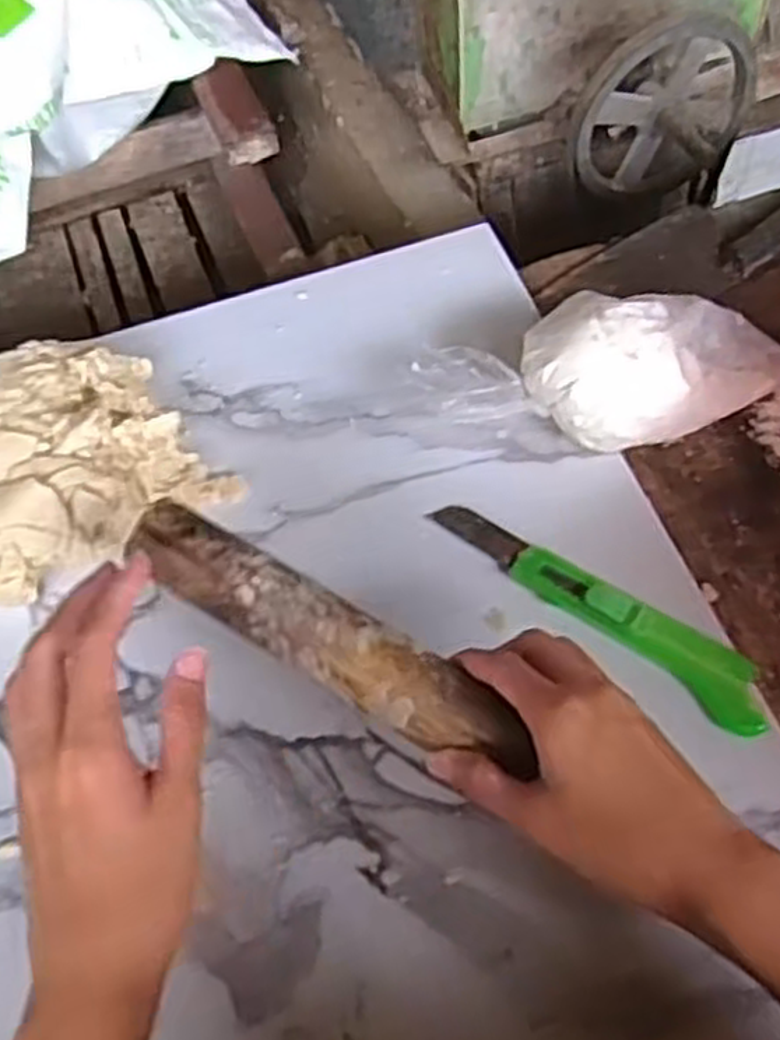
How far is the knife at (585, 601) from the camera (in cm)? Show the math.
Edge pixels: (454, 507), (768, 730)
True size across the view ≈ 19.8 cm
Size in the image = √((768 - 454)² + (730 - 507)²) = 385 px
Focal length ≈ 1020 px
Distance from the camera = focal length · true size / size in the image = 1020 · 19.8 / 385 = 52.5 cm
